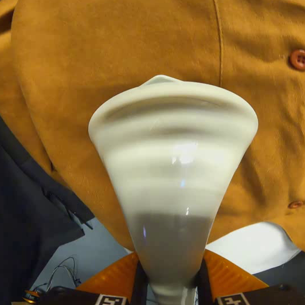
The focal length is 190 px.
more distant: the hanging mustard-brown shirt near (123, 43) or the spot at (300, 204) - The spot at (300, 204)
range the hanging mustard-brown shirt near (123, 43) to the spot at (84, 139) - 3 in
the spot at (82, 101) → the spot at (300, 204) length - 8 in
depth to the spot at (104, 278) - 3 in
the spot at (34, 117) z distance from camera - 4 in
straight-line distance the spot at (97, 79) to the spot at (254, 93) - 3 in
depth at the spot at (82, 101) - 4 in
